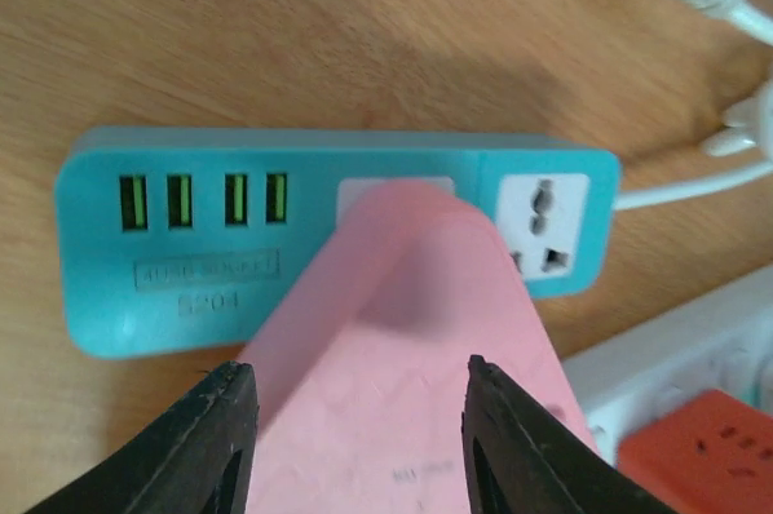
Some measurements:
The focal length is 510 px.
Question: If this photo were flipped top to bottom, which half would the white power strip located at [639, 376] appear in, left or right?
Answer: right

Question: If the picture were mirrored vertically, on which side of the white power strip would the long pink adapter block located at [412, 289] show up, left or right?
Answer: left

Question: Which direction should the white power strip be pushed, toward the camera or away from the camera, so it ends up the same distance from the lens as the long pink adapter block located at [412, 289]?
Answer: toward the camera

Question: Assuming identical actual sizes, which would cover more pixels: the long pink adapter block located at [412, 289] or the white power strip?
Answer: the long pink adapter block

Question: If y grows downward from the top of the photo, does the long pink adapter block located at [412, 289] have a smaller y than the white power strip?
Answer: yes

